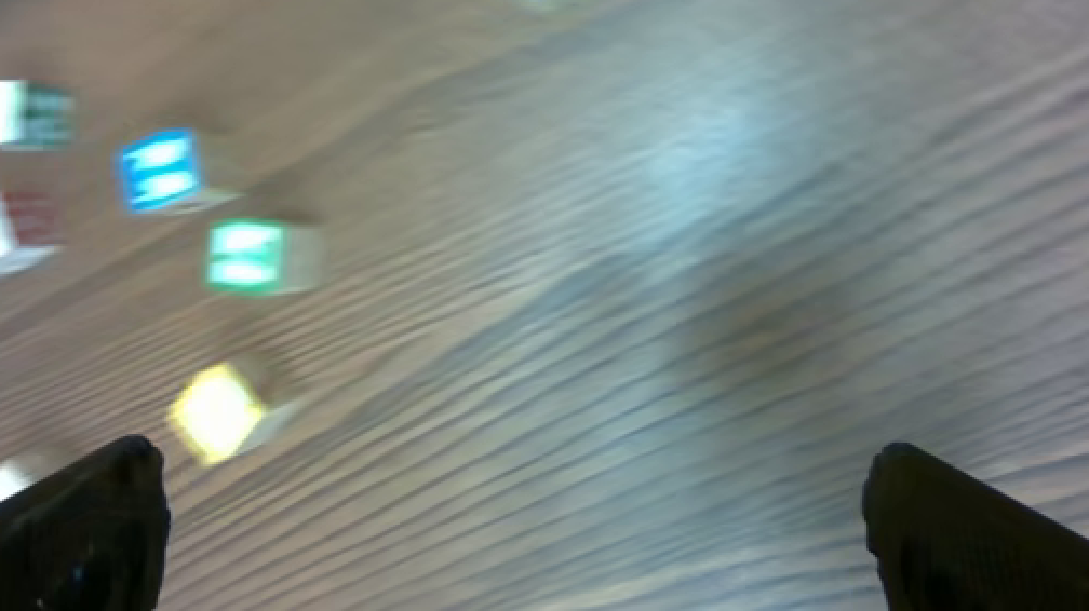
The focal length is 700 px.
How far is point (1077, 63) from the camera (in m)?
0.24
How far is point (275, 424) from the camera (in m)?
0.31
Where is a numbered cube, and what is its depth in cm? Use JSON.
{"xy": [3, 115], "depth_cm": 33.0}
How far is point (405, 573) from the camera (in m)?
0.30
